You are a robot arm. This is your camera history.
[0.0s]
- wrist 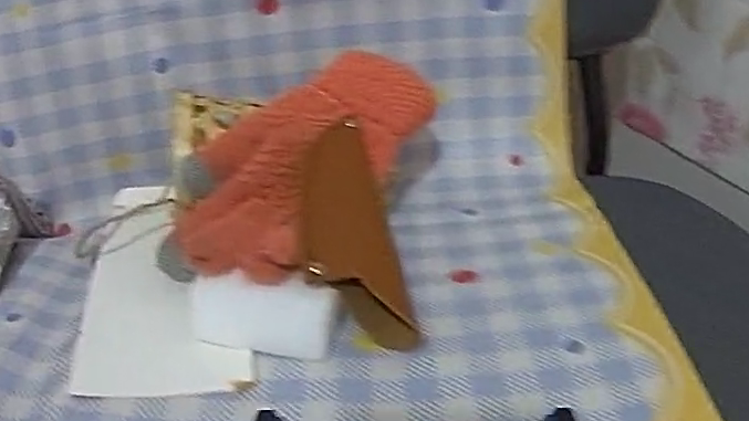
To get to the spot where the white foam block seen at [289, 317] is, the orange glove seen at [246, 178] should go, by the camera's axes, 3.3 centimeters to the right, 7.2 centimeters down and 4.7 centimeters back.
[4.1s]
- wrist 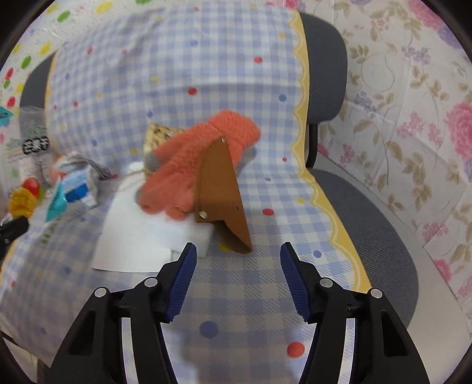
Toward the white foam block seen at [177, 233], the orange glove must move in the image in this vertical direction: down.
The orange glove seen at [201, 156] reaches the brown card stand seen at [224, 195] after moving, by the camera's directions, 3.0 centimeters to the right, 4.6 centimeters down and 2.4 centimeters back.
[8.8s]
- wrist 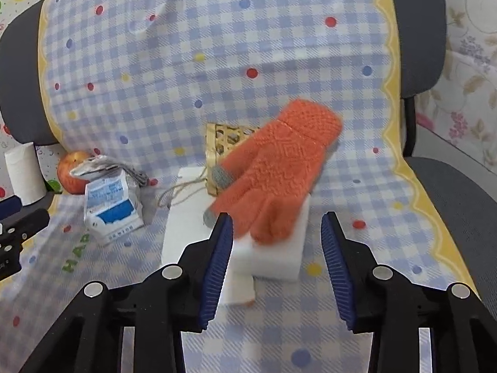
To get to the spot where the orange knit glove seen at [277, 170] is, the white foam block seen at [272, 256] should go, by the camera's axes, 0.4 centimeters to the right, 7.0 centimeters up and 5.8 centimeters forward.
